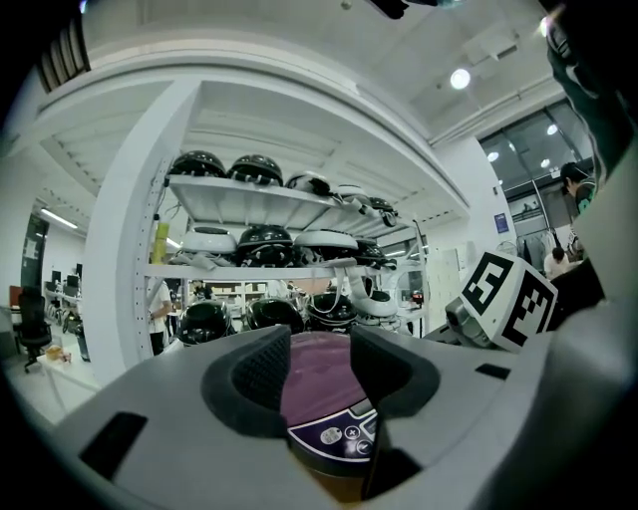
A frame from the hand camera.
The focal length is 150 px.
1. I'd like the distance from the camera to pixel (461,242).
about 311.3cm
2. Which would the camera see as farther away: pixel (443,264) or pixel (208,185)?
pixel (443,264)
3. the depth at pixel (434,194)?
about 219.3cm
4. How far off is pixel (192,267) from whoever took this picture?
about 49.8cm
